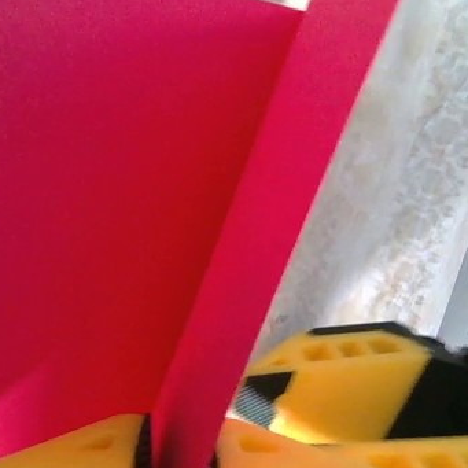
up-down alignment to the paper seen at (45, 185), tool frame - Up: 4.1 cm.
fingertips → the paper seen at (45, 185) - 4.9 cm.
